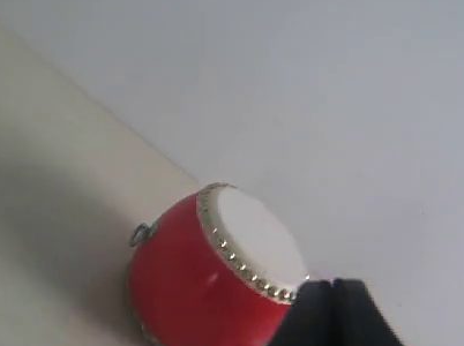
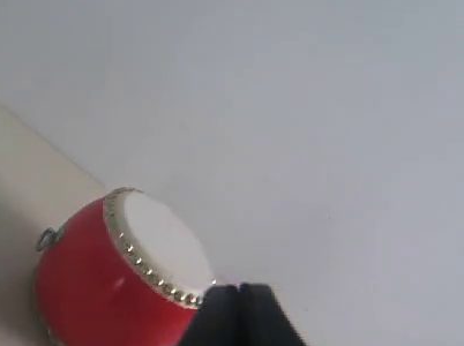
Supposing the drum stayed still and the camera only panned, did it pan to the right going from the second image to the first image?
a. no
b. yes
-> a
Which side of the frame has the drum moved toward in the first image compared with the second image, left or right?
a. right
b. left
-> a
